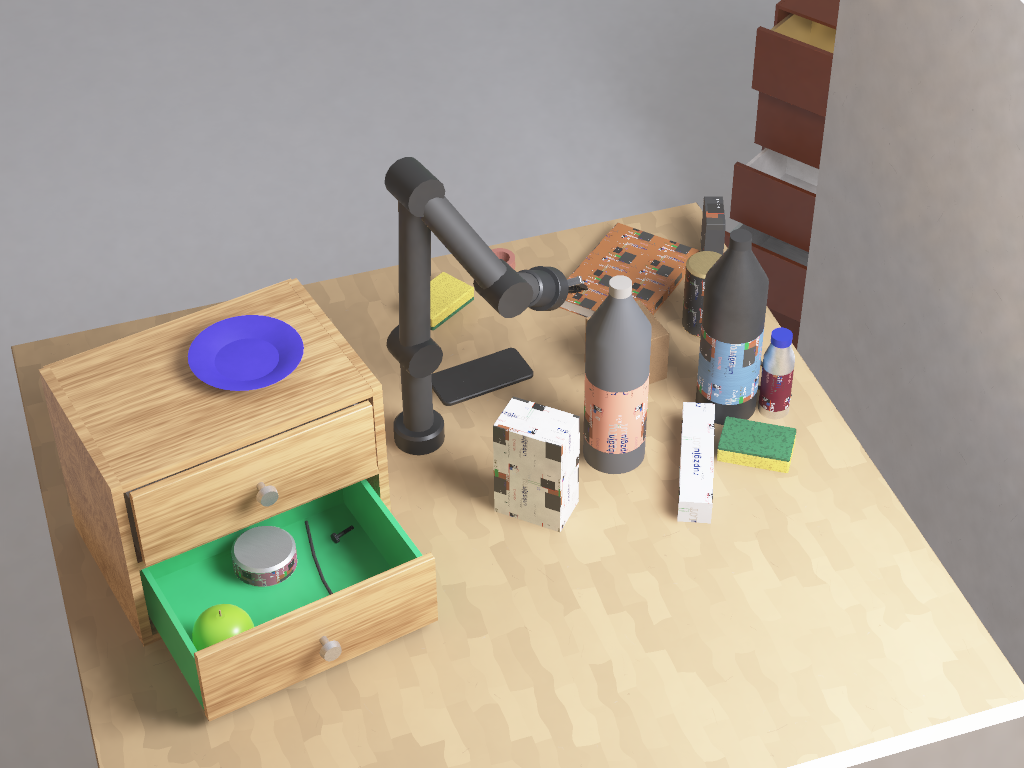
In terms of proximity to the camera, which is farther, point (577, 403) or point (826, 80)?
point (826, 80)

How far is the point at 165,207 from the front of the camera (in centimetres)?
468.3

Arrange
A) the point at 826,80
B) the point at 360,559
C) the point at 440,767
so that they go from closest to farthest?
the point at 440,767
the point at 360,559
the point at 826,80

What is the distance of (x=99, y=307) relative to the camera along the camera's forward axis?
4.398m

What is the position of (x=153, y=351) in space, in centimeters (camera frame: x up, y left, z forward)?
(4.2, 46.0, 243.5)

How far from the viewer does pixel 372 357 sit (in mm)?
2859

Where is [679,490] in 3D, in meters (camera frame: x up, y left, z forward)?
(-0.145, -0.229, 2.588)

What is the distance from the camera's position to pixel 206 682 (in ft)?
7.499

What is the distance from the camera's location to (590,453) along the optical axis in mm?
2666

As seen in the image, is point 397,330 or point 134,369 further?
point 397,330

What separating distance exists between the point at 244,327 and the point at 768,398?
2.533 ft

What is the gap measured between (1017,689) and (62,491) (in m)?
1.313

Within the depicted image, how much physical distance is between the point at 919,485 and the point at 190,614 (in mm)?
1260

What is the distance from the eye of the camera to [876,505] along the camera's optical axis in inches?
103.16

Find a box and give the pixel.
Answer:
(536, 463)

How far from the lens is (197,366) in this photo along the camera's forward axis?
7.847ft

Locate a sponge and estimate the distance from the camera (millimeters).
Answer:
[448,298], 2922 millimeters

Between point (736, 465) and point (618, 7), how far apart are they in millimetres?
2937

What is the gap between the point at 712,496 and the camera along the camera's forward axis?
8.461 ft
